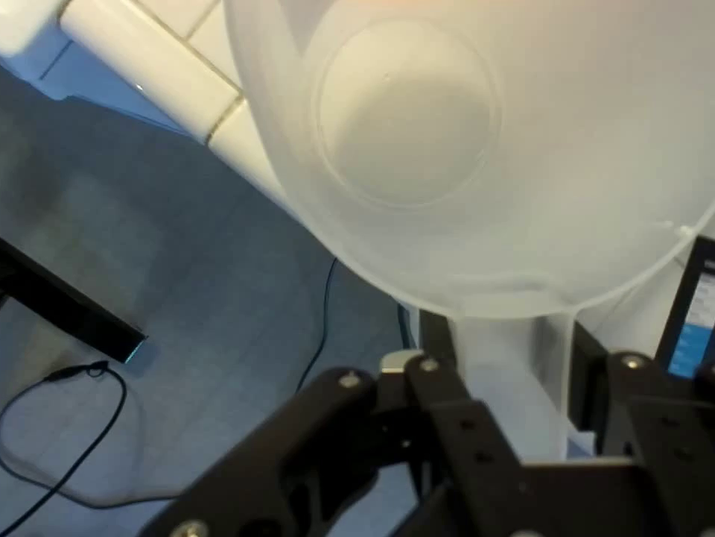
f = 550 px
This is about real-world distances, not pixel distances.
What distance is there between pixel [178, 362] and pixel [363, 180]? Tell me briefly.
roughly 1.15 metres
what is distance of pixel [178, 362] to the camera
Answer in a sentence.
It's about 1.35 metres away.
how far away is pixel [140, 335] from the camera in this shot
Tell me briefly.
Roughly 1.23 metres.
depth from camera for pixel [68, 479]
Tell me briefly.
About 1.40 metres.
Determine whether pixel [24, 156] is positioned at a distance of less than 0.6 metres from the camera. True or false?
False
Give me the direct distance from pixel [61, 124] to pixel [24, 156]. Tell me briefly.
Best guess: 0.11 metres.
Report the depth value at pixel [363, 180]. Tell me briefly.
0.32 metres from the camera.
